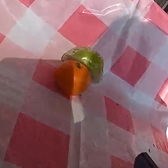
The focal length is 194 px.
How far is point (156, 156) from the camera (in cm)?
26.6
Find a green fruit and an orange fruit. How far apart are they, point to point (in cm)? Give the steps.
Green fruit: at (85, 61), depth ≈ 23.9 cm
Orange fruit: at (72, 79), depth ≈ 22.3 cm
Difference in the image plane ≈ 3.1 cm
Depth difference = 23.9 - 22.3 = 1.6 cm
Total distance = √(difference in the image plane² + depth difference²) = √(3.1² + 1.6²) = 3.5 cm
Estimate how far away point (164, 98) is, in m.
0.338
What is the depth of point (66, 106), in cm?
22.6
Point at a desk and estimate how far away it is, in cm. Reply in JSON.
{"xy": [43, 146], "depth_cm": 17.1}
